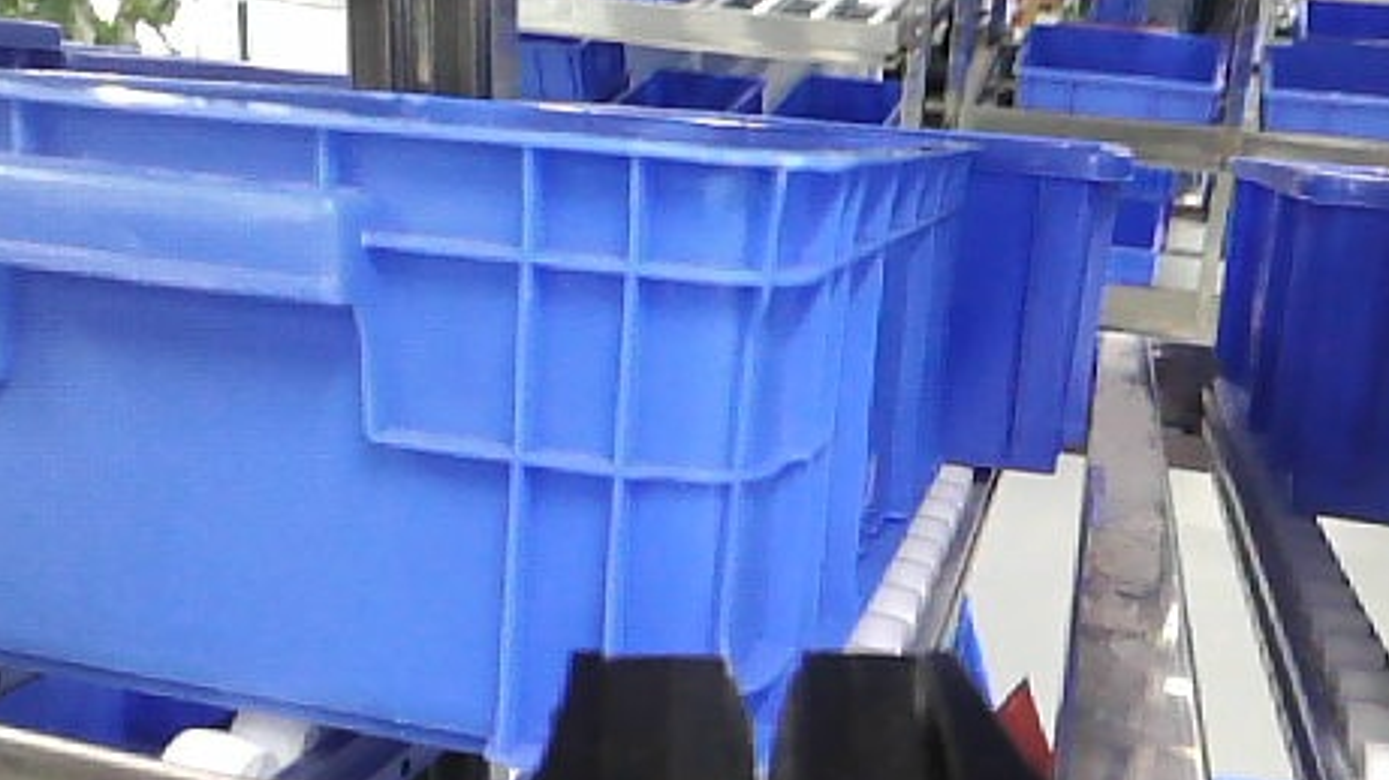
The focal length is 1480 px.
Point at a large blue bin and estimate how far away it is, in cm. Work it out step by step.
Pixel: (1336, 278)
Edge pixels: (1317, 513), (1343, 167)
Apparent span = √((1343 − 1317)² + (513 − 167)²) = 347 px
Actual span ≈ 17.7 cm
Depth = focal length × actual span / apparent span = 1480 × 17.7 / 347 = 75.5 cm
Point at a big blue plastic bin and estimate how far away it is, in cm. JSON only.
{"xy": [317, 405], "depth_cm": 37.9}
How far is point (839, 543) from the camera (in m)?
0.48
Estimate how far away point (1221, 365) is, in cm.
114.3
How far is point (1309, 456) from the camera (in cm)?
76.3
